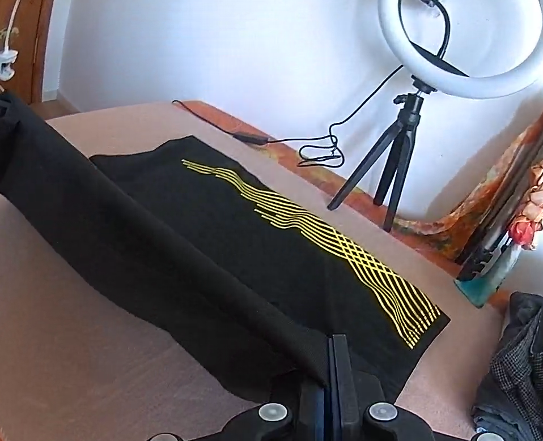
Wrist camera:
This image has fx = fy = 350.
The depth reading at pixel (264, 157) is 24.6 inches.
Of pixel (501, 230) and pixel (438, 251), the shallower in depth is pixel (501, 230).
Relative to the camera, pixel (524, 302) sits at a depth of 14.7 inches.
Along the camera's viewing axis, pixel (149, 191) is 17.3 inches out.
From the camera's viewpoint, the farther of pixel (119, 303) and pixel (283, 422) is pixel (119, 303).
